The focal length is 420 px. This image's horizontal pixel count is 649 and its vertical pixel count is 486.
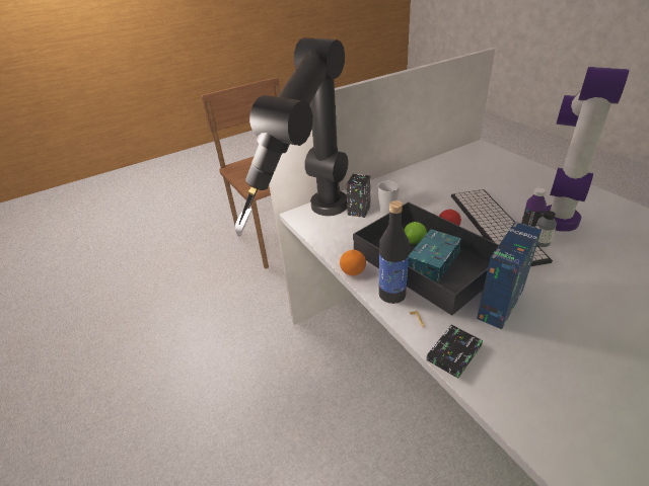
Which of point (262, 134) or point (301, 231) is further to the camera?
point (301, 231)

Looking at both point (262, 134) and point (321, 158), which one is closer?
point (262, 134)

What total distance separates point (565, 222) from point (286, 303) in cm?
125.4

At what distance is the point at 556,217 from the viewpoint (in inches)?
53.68

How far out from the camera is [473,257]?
4.203 ft

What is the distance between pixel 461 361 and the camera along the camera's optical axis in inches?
37.94

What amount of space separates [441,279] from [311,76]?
0.678 meters

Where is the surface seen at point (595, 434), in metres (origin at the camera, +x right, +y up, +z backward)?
(0.542, -0.384, -0.832)

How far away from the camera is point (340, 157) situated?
1421mm

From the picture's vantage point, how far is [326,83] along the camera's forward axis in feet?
4.159

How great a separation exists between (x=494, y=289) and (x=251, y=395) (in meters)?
1.080

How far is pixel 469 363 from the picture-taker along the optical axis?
0.983m

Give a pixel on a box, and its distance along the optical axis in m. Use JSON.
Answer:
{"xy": [454, 350], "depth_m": 0.990}

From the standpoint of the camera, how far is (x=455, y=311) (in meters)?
1.109

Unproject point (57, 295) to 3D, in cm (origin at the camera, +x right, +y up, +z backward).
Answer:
(-142.6, -27.9, -222.1)

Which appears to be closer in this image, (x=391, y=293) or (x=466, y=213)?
(x=391, y=293)

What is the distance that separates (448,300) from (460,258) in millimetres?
238

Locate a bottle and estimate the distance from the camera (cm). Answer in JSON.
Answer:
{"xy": [547, 228], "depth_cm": 126.1}

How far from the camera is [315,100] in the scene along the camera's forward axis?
4.269 feet
